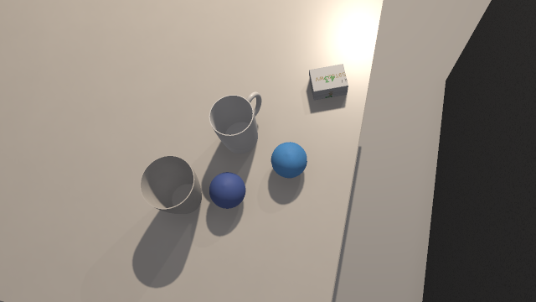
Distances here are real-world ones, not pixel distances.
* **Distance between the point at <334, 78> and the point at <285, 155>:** 8 inches
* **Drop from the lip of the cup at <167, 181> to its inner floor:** 4 inches
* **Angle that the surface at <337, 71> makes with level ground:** 0°
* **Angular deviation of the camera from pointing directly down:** 21°
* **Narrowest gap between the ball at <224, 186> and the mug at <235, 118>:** 2 inches
